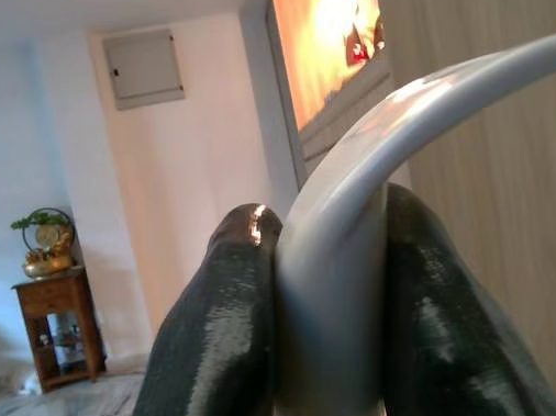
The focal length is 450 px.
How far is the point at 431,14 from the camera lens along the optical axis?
0.985 metres

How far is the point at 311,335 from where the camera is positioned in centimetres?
6.9

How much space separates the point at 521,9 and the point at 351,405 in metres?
1.156

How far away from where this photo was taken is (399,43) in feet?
3.235

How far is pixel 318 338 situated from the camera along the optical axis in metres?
0.069

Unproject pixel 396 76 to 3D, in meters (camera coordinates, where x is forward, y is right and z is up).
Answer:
(0.989, 0.259, 0.289)

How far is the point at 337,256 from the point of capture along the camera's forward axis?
2.60 inches

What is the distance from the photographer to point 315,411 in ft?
0.238

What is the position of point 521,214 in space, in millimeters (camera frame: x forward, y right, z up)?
(1001, 545, -15)

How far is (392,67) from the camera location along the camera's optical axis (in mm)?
989

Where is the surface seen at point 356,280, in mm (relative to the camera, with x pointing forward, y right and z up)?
(67, 12, -11)

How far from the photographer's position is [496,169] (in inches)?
39.19

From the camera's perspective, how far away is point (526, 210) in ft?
3.285

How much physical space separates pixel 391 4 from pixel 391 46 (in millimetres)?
88
